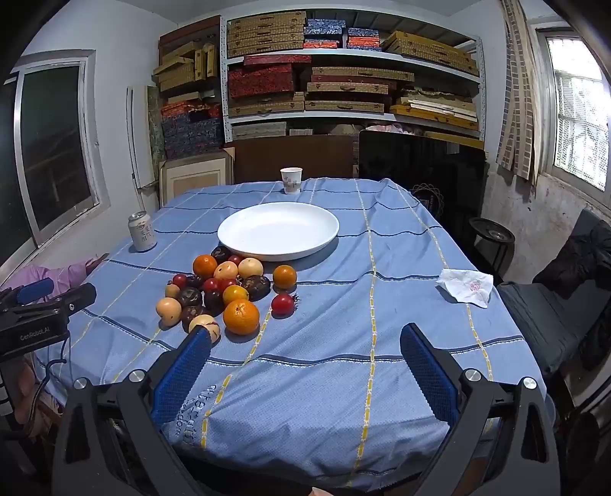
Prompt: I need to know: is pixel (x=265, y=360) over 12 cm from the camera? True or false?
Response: true

